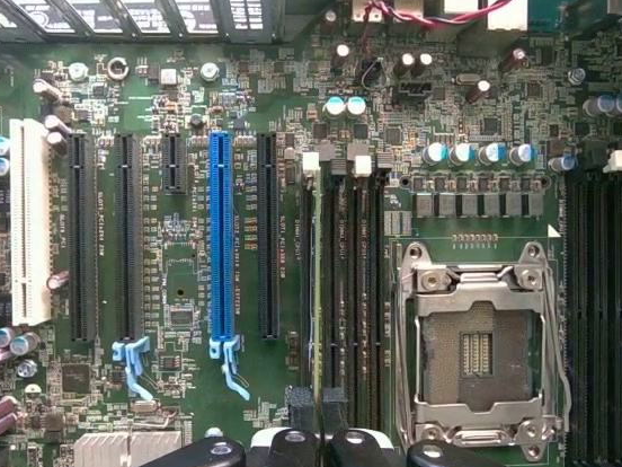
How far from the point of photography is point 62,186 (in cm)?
19.3

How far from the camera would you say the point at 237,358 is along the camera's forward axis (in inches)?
7.89

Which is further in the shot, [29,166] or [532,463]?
[532,463]

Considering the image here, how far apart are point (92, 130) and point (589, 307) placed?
24.4 centimetres

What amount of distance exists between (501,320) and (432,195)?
0.219 ft

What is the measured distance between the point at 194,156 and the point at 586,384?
21.2 centimetres

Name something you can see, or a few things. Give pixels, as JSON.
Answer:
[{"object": "ram", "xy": [317, 278]}]

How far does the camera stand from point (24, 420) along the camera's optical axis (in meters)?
0.192

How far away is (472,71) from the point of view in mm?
210

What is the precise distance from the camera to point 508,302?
8.01 inches

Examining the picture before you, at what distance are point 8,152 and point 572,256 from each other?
259 millimetres

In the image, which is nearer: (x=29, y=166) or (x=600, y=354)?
(x=29, y=166)

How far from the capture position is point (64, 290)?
0.193 metres

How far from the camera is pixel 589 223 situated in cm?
21.2

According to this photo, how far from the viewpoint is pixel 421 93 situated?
202 mm

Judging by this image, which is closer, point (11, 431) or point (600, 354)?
point (11, 431)

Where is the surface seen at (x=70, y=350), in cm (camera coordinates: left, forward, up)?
(10.9, 19.4, -5.3)

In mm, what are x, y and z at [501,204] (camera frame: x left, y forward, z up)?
(-87, 206, 13)
